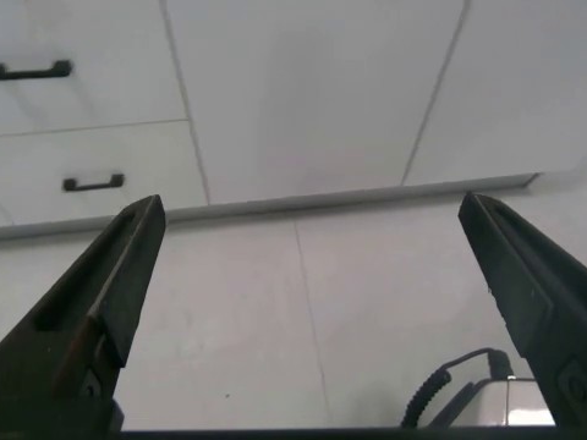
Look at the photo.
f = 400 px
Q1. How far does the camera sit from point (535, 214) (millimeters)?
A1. 989 mm.

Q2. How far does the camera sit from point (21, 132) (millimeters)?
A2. 595 mm.

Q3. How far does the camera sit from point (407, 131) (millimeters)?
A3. 745 mm.

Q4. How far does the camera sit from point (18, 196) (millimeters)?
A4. 694 mm.

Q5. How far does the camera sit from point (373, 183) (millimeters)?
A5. 849 mm.

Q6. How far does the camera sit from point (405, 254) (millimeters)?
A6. 883 mm.

